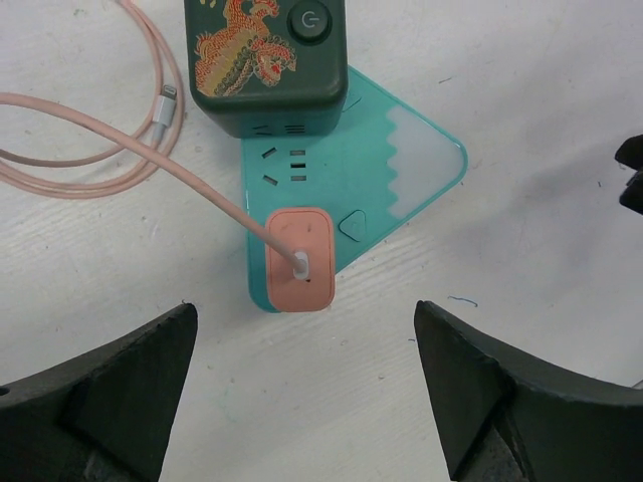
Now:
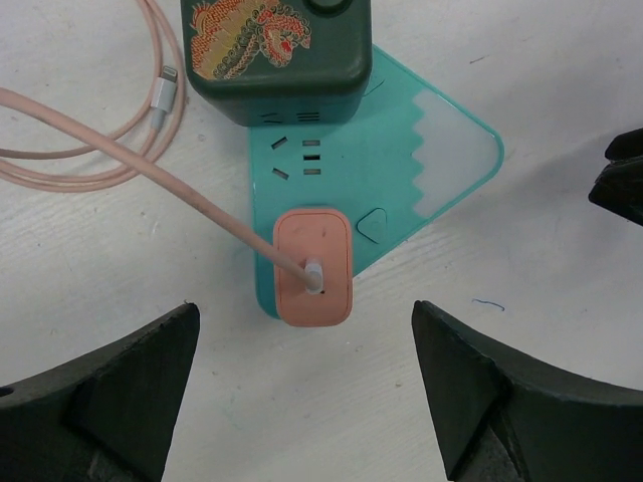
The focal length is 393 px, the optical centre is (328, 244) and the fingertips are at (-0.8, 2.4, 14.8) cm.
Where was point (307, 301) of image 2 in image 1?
[295, 289]
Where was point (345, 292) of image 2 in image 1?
[328, 281]
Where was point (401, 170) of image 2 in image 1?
[377, 176]
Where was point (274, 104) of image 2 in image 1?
[265, 118]
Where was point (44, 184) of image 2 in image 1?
[53, 191]
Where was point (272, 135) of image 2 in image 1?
[263, 145]
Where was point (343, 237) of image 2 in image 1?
[326, 232]
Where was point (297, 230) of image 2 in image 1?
[285, 226]
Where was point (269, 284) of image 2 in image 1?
[261, 280]
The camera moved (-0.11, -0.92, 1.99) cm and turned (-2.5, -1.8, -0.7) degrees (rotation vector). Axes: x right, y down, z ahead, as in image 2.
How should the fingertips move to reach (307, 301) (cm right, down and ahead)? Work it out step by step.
In image 1: (295, 289)
Lens distortion: small
With the camera's turn undone = (295, 289) rotated by (2.5, 1.8, 0.7) degrees = (307, 271)
Parallax in y = 271 - 301 = -30 px
Pixels from centre = 271 - 244 = 27 px
Depth = (focal length * move down - pixels from centre * move ahead) / parallax = (393 * (-0.92) - 27 * 1.99) / (-30) = (-361.56 - 53.73) / (-30) = -415.29 / (-30) = 13.8 cm
Right of the camera = (x - centre x) * depth / focal length = (307 - 328) * 13.8 / 393 = -0.7 cm
Down from the camera = (y - centre y) * depth / focal length = (301 - 244) * 13.8 / 393 = 2.0 cm
From the fingertips = (right, down, depth) - fingertips = (-0.7, 2.0, 13.8) - (-0.8, 2.4, 14.8) = (0.1, -0.4, -1.0) cm
Between the fingers? yes
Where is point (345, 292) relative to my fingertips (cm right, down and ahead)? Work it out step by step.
In image 1: (328, 281)
Lens distortion: small
With the camera's turn undone = (328, 281) rotated by (2.5, 1.8, 0.7) degrees = (340, 264)
Parallax in y = 264 - 292 = -28 px
Pixels from centre = 264 - 244 = 20 px
Depth = (focal length * move down - pixels from centre * move ahead) / parallax = (393 * (-0.92) - 20 * 1.99) / (-28) = (-361.56 - 39.8) / (-28) = -401.36 / (-28) = 14.3 cm
Right of the camera = (x - centre x) * depth / focal length = (345 - 328) * 14.3 / 393 = 0.6 cm
Down from the camera = (y - centre y) * depth / focal length = (292 - 244) * 14.3 / 393 = 1.7 cm
From the fingertips = (right, down, depth) - fingertips = (0.6, 1.7, 14.3) - (-0.8, 2.4, 14.8) = (1.4, -0.7, -0.5) cm
Between the fingers? yes
